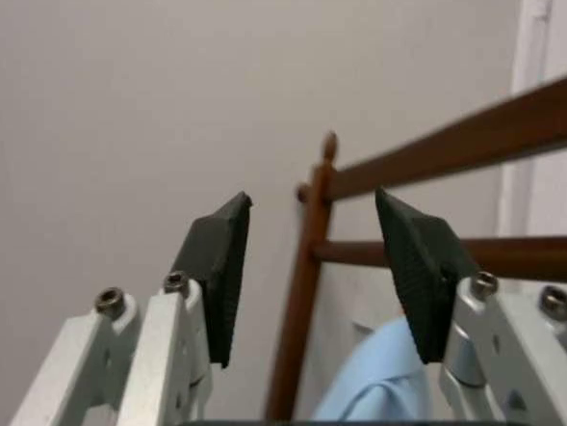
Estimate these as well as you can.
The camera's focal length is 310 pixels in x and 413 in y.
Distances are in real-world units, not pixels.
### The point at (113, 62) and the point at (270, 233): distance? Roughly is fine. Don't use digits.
thirty-five centimetres

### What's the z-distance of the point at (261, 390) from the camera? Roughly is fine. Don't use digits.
fifty-four centimetres

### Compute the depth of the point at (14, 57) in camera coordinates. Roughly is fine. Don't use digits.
fifty-one centimetres

